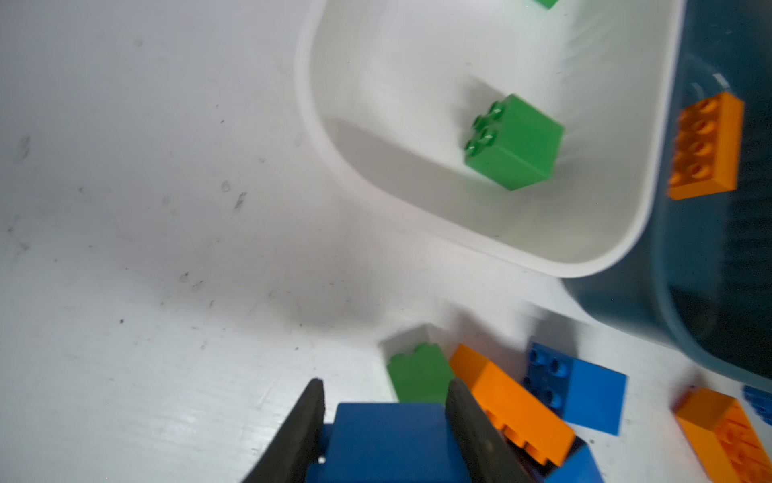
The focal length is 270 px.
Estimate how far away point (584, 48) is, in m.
0.19
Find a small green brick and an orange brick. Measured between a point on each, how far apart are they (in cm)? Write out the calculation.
Small green brick: at (422, 374), depth ~ 14.1 cm
Orange brick: at (532, 426), depth ~ 14.0 cm
Difference across the image ~ 6.2 cm
Depth difference = 14.1 - 14.0 = 0.1 cm
Total distance = sqrt(difference across the image**2 + depth difference**2) = sqrt(6.2**2 + 0.1**2) = 6.2 cm
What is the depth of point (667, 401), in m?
0.20
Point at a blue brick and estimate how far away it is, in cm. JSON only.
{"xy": [577, 388], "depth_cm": 14.7}
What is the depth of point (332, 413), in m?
0.15
